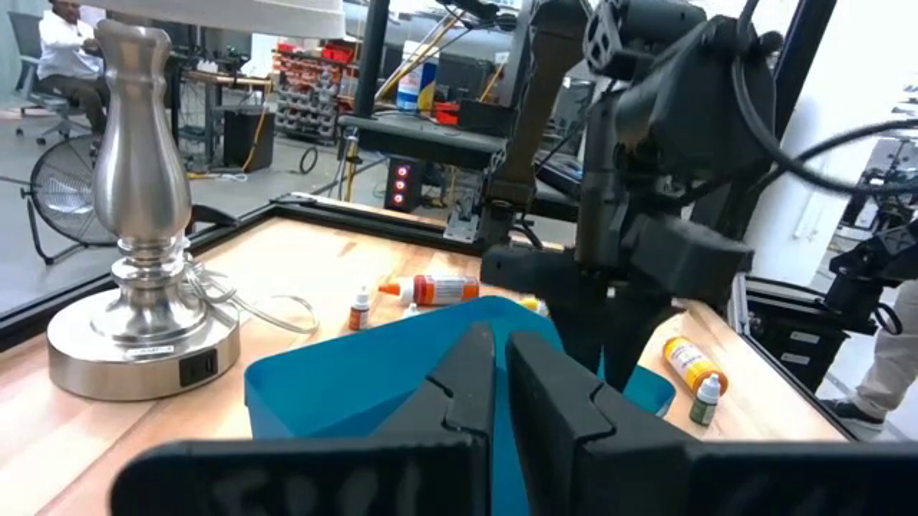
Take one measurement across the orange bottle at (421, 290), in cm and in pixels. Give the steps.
Physical span ≈ 13.4 cm
Edges: (379, 290), (479, 290)
Apparent span = 479 - 379 = 100 px
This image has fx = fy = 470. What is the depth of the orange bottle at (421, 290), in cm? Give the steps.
Distance from the camera = focal length × physical span / apparent span = 470 × 13.4 / 100 = 63.0 cm
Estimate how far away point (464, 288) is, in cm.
61.4
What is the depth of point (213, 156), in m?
3.935
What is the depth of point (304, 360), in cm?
32.4
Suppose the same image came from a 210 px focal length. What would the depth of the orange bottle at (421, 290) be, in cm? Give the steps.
Distance from the camera = focal length × physical span / apparent span = 210 × 13.4 / 100 = 28.1 cm
